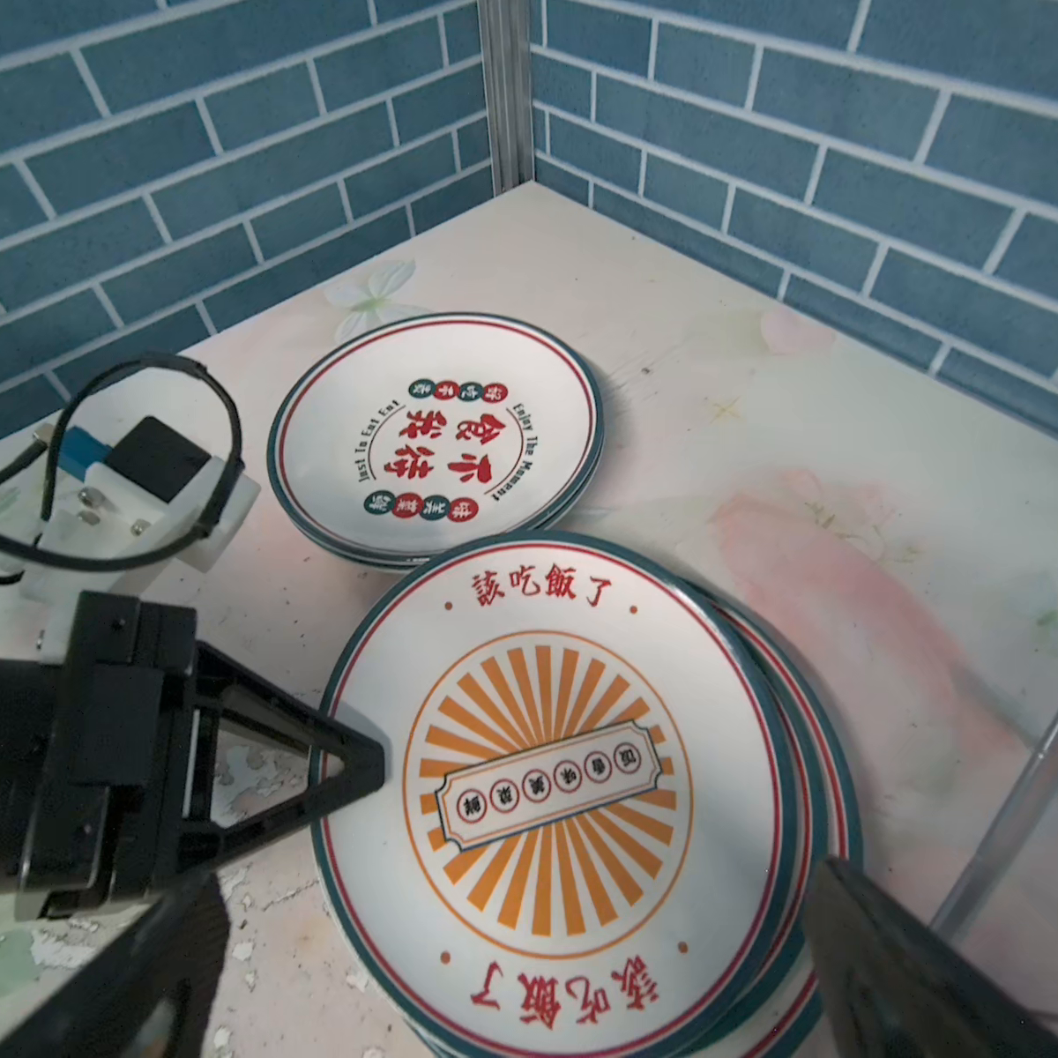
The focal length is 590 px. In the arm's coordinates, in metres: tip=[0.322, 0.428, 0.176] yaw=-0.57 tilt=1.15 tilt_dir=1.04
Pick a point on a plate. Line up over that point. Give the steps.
Plate: at (436, 438)
Where the gripper would land: (533, 988)
Error right in the image ≈ -0.051 m
Error up in the image ≈ 0.270 m
Image right, in the arm's axes = (cos(yaw), sin(yaw)) = (cos(-0.57), sin(-0.57)) = (0.842, -0.540)
Image up, in the arm's axes = (-sin(yaw), cos(yaw)) = (0.540, 0.842)
Move = error right * image right + error up * image up = -0.051 * (0.842, -0.540) + 0.270 * (0.540, 0.842) = (0.103, 0.255) m
Target = tip + move = (0.322, 0.428) + (0.103, 0.255) = (0.425, 0.683) m
Length of the move = sqrt(0.103^2 + 0.255^2) = 0.275 m
Lined up before the move (within 0.02 m)? 0.275 >= 0.02, so no
